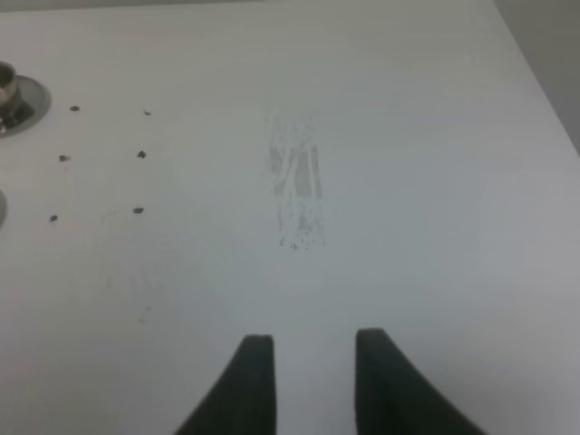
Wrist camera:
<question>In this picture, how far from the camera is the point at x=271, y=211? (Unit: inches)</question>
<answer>The depth is 18.2 inches.</answer>
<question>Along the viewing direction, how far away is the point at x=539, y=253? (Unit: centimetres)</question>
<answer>Approximately 43.3 centimetres.</answer>
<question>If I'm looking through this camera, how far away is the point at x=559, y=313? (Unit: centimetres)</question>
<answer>About 39.9 centimetres.</answer>
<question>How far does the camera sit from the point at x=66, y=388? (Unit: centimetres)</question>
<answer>The camera is 9.4 centimetres from the point at x=66, y=388.</answer>
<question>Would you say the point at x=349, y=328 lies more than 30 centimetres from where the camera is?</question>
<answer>Yep.</answer>
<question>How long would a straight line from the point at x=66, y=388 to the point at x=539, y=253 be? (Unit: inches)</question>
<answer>That's roughly 16.2 inches.</answer>
